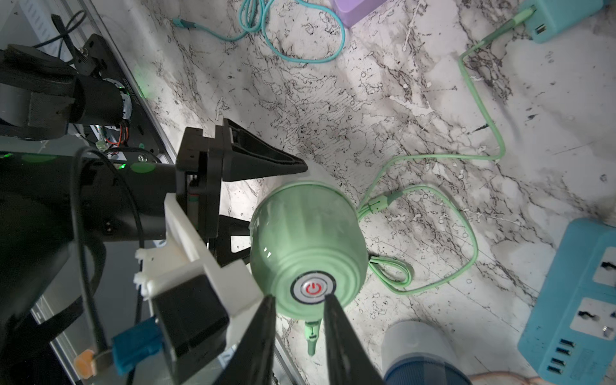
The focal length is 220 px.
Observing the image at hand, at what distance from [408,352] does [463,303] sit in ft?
0.299

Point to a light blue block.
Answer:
[566,16]

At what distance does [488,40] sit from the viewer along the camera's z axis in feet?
0.705

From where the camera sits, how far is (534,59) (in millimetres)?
211

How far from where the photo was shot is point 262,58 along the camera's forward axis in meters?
0.280

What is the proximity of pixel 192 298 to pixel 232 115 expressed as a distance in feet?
0.819

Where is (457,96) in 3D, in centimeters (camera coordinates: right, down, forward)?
(16.9, -9.1, 23.2)

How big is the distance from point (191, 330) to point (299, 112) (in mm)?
241

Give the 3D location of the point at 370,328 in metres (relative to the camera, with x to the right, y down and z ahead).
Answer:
(0.098, 0.184, 0.300)

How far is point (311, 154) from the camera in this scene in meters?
0.282

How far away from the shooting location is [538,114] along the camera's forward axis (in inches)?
8.52

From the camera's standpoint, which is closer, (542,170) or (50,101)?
(542,170)

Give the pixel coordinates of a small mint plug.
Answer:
(311,336)

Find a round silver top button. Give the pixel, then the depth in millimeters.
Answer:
(313, 288), 135 millimeters

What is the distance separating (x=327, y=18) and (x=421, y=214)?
9.61 inches

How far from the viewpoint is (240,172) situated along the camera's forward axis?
0.158 metres

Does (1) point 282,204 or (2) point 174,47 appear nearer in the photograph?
(1) point 282,204

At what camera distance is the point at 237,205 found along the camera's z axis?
1.063ft

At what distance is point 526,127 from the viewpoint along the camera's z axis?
0.723 feet

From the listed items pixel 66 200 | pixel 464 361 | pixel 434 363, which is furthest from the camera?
pixel 464 361
